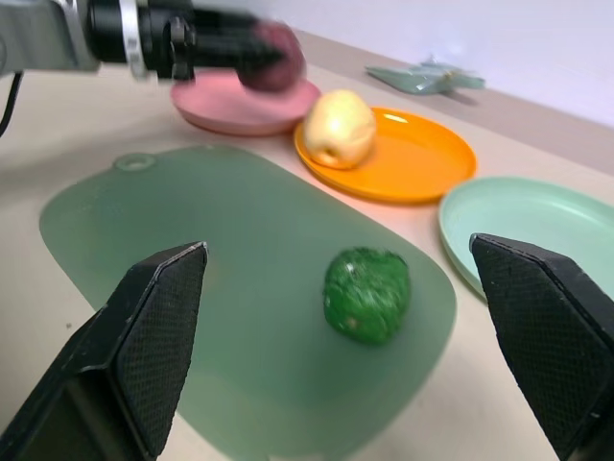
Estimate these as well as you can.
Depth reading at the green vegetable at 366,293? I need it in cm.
20.9

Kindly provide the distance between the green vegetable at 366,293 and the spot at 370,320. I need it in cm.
1.5

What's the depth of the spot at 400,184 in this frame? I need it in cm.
37.8

